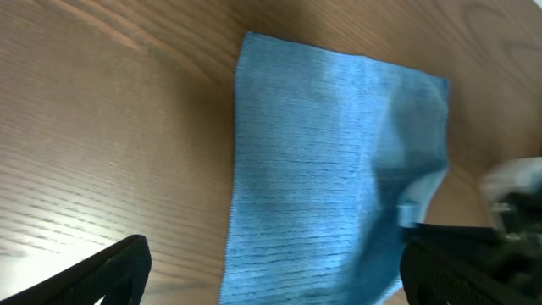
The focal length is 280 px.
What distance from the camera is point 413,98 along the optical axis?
0.356 metres

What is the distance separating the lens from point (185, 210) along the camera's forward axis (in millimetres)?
252

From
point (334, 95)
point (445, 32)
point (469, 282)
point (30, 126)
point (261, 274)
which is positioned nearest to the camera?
point (469, 282)

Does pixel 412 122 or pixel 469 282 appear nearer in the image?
pixel 469 282

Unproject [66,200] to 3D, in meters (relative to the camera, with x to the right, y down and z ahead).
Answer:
(-0.164, 0.037, 0.217)

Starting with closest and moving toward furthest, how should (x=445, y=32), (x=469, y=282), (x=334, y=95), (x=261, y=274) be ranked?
1. (x=469, y=282)
2. (x=261, y=274)
3. (x=334, y=95)
4. (x=445, y=32)

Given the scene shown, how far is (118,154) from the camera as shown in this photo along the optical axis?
0.753 ft

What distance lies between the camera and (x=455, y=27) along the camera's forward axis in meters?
0.383

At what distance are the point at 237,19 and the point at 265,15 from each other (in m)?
0.030

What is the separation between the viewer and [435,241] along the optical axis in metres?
0.224

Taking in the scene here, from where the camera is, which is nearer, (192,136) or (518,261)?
(518,261)

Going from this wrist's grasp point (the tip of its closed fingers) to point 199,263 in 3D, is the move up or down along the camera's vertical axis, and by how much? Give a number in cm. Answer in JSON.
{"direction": "down", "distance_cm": 7.1}

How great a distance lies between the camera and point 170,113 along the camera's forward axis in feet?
0.801

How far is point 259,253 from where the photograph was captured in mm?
282

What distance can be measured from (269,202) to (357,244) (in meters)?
0.128

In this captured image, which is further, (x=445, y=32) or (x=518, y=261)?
(x=445, y=32)

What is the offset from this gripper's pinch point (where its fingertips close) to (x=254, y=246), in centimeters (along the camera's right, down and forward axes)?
(-1.8, 6.1, 18.4)

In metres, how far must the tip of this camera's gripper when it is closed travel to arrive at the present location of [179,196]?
0.176

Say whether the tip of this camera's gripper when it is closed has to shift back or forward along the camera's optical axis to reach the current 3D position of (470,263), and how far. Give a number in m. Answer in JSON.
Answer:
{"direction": "forward", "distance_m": 0.092}

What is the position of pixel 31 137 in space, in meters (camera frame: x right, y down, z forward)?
(-0.183, -0.012, 0.207)

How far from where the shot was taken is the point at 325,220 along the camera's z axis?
310 millimetres

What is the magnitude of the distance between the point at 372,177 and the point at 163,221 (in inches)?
9.34

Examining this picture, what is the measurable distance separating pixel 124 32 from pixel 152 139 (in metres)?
0.092

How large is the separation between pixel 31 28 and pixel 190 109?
0.419 feet

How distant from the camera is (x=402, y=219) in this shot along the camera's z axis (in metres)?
0.346

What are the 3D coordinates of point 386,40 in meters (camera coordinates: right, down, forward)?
(0.140, -0.139, 0.336)

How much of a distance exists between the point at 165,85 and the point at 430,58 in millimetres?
337
